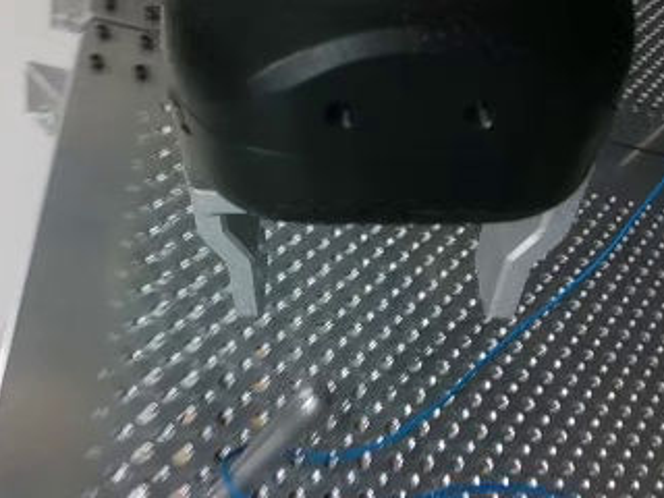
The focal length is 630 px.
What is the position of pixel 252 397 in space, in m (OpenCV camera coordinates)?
(-0.045, 0.083, 0.351)

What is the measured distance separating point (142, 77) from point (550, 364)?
1.138 ft

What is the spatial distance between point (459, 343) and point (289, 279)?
124mm

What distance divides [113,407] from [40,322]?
0.061m

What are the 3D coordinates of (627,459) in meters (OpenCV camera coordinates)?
(0.196, 0.140, 0.418)

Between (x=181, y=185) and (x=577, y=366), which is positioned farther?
(x=577, y=366)

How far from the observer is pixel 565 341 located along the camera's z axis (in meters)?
0.453

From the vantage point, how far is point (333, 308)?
400 millimetres

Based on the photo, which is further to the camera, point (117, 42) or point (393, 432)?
point (117, 42)

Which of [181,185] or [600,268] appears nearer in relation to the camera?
[181,185]

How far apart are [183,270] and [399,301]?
5.61 inches

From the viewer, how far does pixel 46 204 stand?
36.9 centimetres

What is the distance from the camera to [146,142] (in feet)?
1.367

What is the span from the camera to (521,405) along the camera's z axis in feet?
1.359

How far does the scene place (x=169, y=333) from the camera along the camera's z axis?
0.354 m

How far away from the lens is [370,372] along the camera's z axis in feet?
1.265

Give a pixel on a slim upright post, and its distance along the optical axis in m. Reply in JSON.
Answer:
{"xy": [283, 430], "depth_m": 0.212}

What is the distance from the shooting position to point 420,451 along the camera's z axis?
369mm
